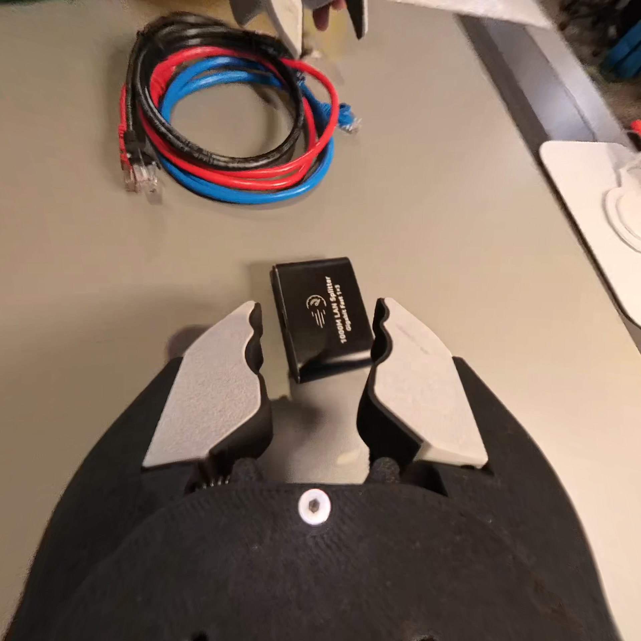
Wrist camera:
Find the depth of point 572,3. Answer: 261.2 centimeters
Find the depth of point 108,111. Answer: 19.7 centimeters
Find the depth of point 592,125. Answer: 34.7 centimeters
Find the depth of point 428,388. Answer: 7.9 centimeters
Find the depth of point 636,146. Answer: 138.0 centimeters
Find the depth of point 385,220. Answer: 22.4 centimeters
